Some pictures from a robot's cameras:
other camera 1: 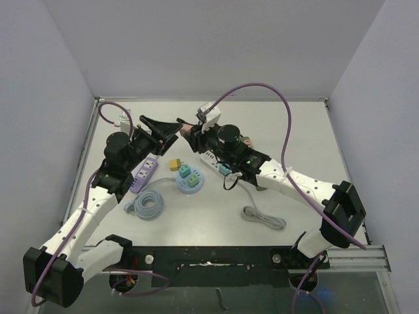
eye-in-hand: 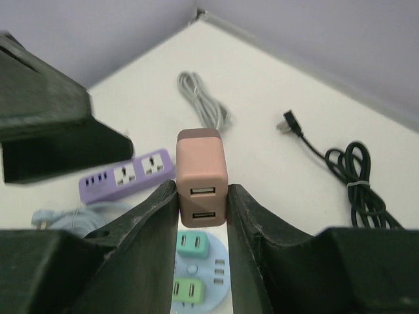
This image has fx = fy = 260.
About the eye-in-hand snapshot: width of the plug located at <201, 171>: 2.5 centimetres
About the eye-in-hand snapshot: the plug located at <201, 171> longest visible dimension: 6.0 centimetres
